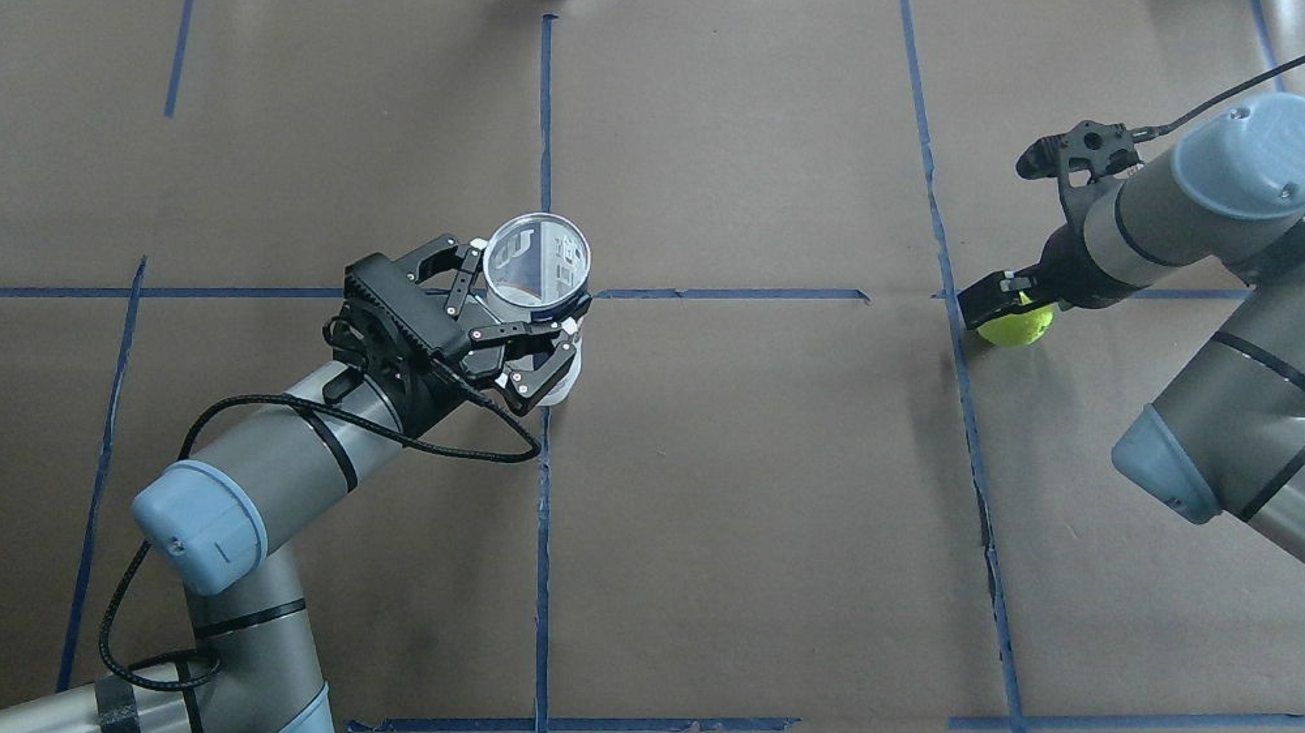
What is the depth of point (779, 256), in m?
0.912
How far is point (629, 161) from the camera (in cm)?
95.1
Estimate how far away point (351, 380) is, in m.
0.563
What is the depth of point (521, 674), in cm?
76.7
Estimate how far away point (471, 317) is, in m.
0.636
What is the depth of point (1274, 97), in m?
0.537
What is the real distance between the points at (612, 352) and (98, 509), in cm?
48.9
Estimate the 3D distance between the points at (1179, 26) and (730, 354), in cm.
66.3
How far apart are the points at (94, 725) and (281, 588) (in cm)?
13.3
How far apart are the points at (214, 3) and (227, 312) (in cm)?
38.2
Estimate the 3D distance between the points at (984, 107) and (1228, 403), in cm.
51.3
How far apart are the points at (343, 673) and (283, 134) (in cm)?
55.6
